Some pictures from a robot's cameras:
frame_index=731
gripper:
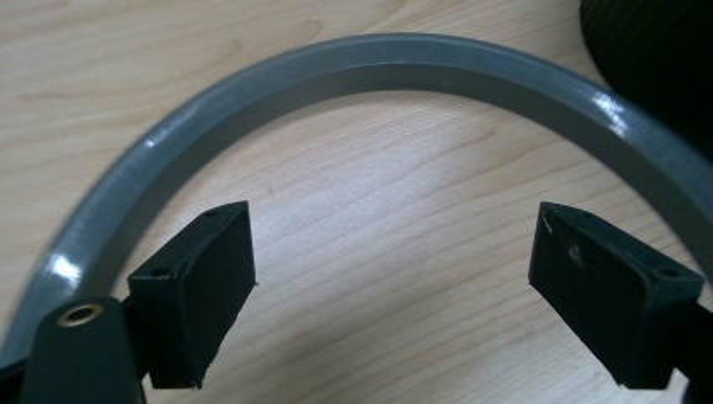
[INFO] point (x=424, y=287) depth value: 5.4 inches
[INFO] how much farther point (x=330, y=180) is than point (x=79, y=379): 4.1 inches
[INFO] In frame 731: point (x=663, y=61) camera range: 6.1 inches
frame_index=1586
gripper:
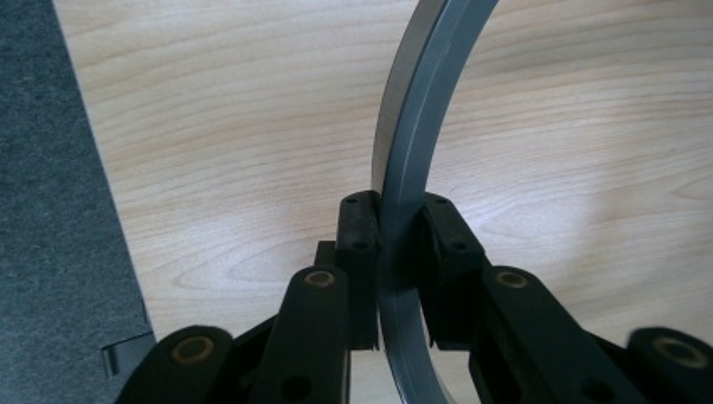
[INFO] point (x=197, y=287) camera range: 8.0 inches
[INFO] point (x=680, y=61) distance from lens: 8.2 inches
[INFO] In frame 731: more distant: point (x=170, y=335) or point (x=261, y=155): point (x=261, y=155)
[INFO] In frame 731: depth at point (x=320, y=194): 5.9 inches
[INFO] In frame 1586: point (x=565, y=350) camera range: 2.1 inches
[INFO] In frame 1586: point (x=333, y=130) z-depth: 7.6 inches
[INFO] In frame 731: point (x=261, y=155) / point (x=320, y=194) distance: 1.2 inches
